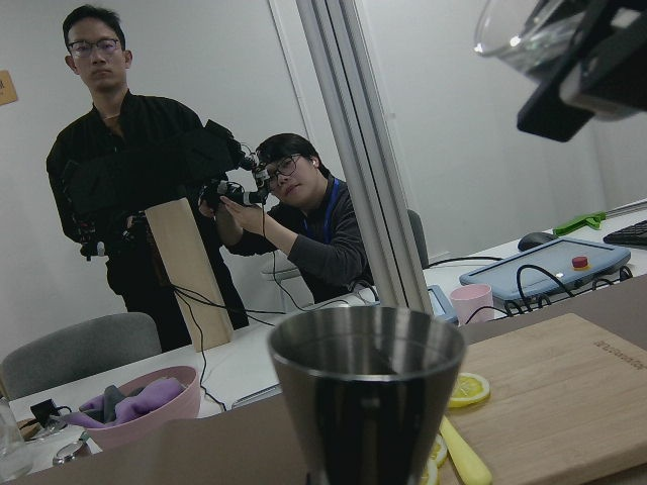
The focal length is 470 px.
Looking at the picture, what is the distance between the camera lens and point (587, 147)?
7.690 feet

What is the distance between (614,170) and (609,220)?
1.193 metres

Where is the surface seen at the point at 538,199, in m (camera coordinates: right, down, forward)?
(1.219, -0.260, 2.676)

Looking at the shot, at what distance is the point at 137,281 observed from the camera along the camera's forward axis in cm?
153.7

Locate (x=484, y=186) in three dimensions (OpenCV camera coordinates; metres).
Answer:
(0.897, -0.329, 2.627)

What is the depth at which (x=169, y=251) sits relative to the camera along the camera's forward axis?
118.1 centimetres

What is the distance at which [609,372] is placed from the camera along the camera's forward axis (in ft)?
1.471

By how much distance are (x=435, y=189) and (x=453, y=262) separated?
52.33 inches

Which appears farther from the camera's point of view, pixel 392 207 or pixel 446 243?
pixel 446 243

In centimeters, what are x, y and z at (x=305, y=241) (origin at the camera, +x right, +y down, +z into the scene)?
(-5.0, -0.9, 128.8)

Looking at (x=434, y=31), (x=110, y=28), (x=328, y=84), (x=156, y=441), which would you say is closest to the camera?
(x=328, y=84)

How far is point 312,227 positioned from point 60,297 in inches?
63.41

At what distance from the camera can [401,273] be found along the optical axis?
60.5cm

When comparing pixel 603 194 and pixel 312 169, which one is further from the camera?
pixel 603 194

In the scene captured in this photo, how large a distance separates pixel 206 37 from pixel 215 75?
0.589ft

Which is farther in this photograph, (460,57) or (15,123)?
(460,57)

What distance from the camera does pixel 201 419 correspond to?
63.1cm

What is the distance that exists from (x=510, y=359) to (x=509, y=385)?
5.4 cm

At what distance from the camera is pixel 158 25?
227.4cm

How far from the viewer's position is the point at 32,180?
2.294 m

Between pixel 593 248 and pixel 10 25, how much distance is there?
2573 millimetres

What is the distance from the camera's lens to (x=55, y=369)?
133.5 cm

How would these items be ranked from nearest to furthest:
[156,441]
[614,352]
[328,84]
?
[614,352] → [328,84] → [156,441]
